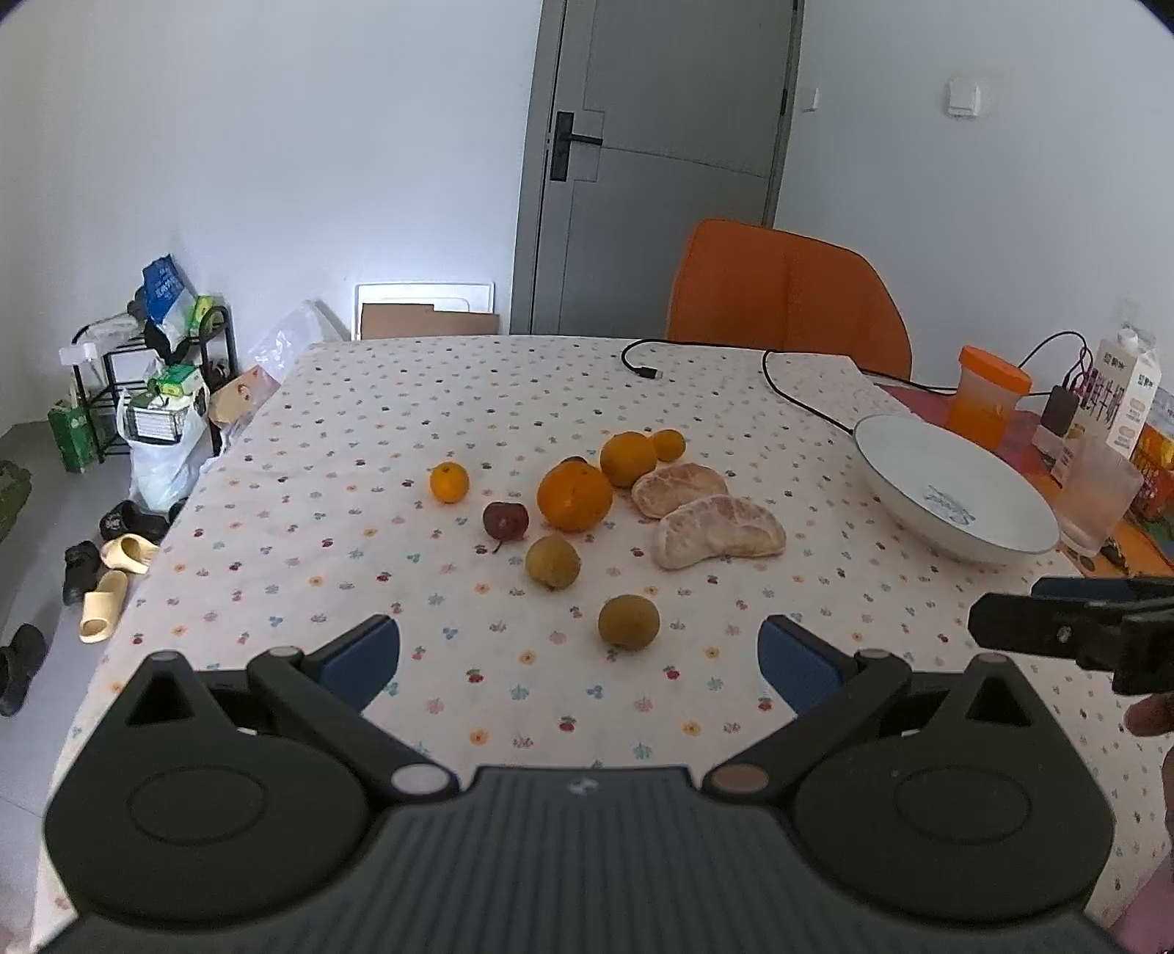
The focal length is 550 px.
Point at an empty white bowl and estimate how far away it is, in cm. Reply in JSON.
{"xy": [954, 506], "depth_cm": 39.6}
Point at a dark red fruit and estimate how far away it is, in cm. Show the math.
Position in the image: (505, 519)
Opposite edges: (483, 522), (528, 522)
Span in pixels = 528 - 483 = 45 px
Actual span ≈ 2.5 cm
Distance from the camera = focal length × actual span / span in pixels = 550 × 2.5 / 45 = 30.6 cm
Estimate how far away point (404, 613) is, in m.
0.255
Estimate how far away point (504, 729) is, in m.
0.209
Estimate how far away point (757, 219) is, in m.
1.704
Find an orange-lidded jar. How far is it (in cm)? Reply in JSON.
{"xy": [987, 397], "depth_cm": 50.7}
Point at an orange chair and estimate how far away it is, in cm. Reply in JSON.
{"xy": [786, 294], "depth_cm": 86.4}
